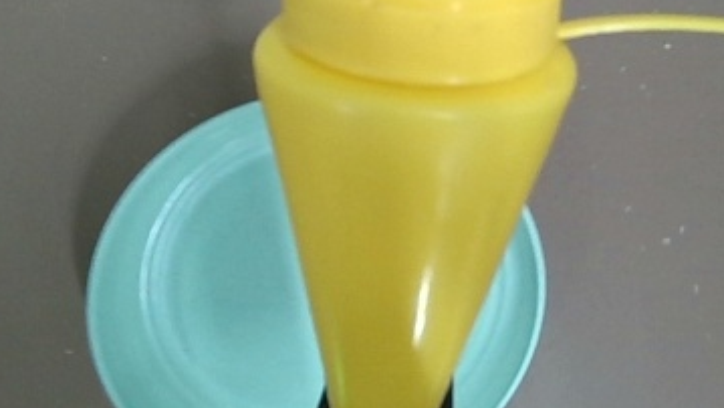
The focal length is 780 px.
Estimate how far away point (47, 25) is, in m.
0.316
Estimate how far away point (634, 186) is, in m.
0.387
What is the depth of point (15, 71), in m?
0.318
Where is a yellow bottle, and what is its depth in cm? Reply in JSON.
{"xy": [412, 63], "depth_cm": 10.4}
